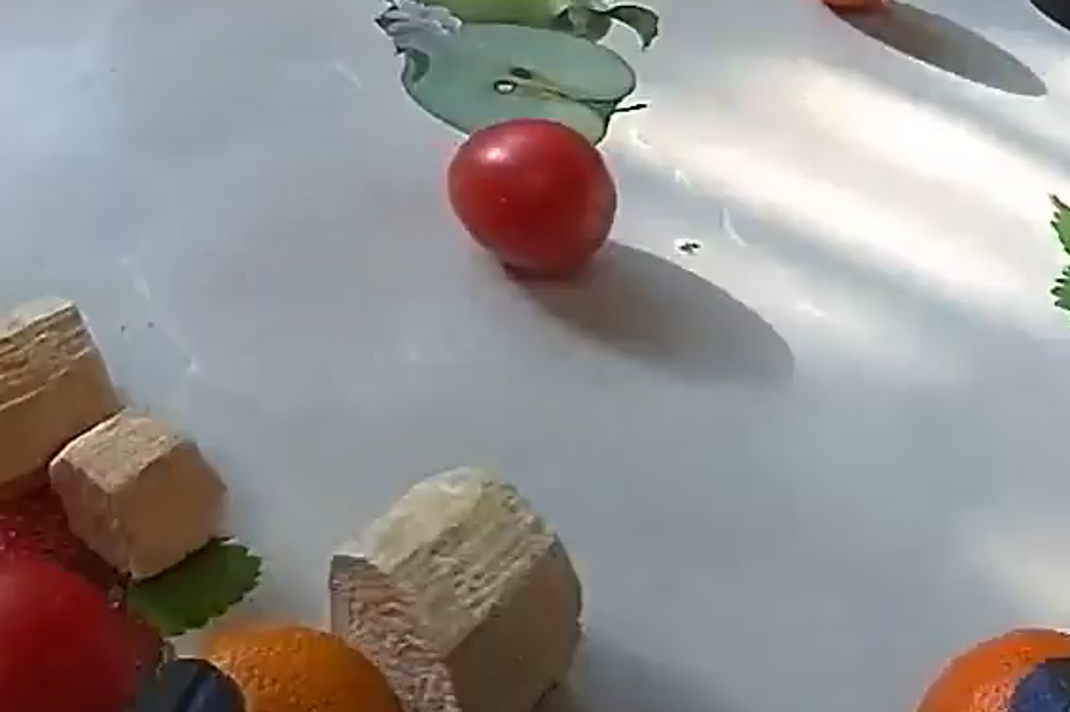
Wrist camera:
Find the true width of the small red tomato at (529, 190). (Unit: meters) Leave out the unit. 0.034
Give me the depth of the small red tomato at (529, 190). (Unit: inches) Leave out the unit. 9.1
